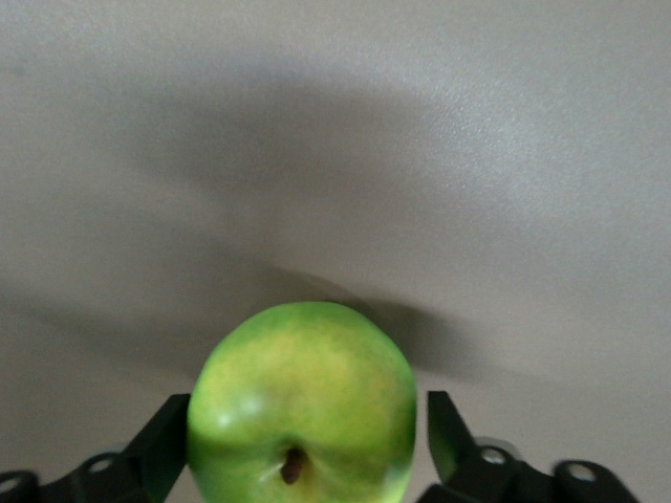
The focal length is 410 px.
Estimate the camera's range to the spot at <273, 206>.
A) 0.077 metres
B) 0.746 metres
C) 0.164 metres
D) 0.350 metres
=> C
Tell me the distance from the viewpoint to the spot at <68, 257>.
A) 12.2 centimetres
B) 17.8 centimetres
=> B
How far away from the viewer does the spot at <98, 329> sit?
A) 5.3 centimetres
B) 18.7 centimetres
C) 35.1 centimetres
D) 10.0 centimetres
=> B
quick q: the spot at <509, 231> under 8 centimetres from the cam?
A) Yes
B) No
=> B
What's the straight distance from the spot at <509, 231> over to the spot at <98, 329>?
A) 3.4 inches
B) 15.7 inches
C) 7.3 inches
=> C
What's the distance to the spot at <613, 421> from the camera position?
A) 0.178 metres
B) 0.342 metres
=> A
